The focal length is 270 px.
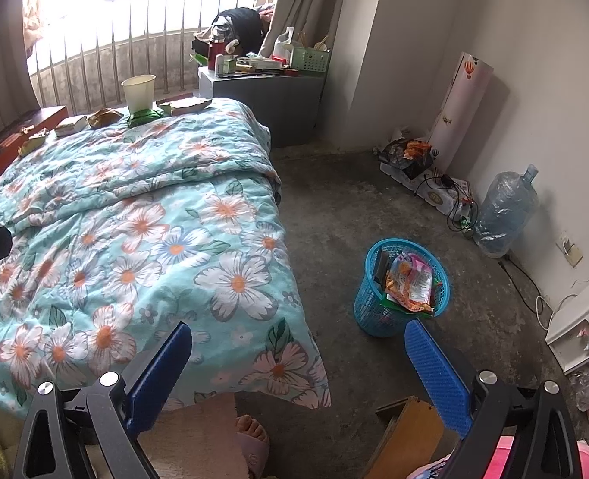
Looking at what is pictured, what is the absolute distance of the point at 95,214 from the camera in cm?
27.8

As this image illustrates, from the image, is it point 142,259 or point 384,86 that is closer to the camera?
point 142,259

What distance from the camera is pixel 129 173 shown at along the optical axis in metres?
0.32

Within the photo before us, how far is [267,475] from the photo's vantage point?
44.8cm

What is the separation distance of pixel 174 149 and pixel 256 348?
314 millimetres

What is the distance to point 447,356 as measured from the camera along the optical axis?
2.98 inches

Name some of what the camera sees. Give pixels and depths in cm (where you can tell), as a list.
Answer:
- white appliance [580, 327]
- water jug [504, 213]
- blue trash basket [401, 295]: 57.6 cm
- grey side table [263, 90]: 107.7 cm

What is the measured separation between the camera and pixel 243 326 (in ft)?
0.70

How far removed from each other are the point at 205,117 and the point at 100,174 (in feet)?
0.73

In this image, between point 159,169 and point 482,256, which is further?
point 482,256

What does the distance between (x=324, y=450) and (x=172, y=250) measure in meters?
0.61

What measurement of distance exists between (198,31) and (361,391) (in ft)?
8.46

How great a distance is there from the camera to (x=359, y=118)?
131.8cm

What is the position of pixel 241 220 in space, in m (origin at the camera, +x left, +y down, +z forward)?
(0.059, -0.022, 0.295)

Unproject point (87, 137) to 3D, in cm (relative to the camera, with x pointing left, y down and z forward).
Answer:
(40.7, -20.7, 37.7)

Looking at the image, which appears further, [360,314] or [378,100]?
[378,100]

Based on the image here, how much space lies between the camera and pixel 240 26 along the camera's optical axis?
1178 millimetres

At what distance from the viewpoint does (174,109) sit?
0.45 m
